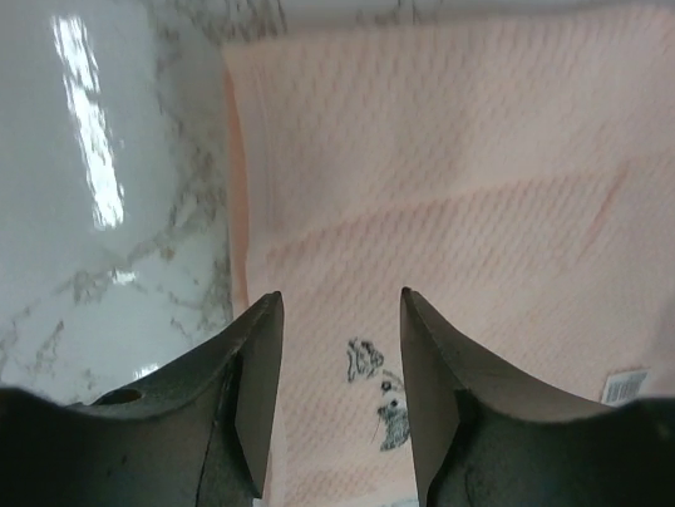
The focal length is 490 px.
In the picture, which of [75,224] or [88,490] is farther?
[75,224]

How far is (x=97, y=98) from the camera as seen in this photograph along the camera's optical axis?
0.144 metres

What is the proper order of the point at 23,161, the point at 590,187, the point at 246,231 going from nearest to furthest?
the point at 23,161, the point at 246,231, the point at 590,187

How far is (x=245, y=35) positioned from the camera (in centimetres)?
14.6

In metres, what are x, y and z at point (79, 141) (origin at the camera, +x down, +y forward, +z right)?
(-0.034, 0.148, -0.078)

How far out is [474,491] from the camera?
6.7 centimetres

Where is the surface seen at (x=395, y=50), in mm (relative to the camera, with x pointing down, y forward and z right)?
(-67, 160, 19)

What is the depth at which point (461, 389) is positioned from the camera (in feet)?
0.257

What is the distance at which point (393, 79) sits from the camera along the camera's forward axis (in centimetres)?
16.4

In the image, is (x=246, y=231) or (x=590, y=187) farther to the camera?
(x=590, y=187)

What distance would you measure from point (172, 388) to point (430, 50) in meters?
0.135

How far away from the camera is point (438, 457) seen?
0.296 feet

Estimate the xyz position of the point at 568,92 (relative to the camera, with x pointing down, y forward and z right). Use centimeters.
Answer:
(-6.2, 18.4, 8.9)

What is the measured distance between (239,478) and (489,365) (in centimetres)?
5.1

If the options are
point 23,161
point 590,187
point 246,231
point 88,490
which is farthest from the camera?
point 590,187

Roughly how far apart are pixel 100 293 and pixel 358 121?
109 millimetres

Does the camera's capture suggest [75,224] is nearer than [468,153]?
Yes

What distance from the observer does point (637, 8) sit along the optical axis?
17.4 centimetres

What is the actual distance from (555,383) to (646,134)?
14.2 centimetres

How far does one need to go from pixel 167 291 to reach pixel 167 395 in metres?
0.113

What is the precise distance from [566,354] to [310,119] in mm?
193

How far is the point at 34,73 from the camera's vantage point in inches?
5.38

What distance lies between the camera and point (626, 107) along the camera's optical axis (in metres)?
0.195
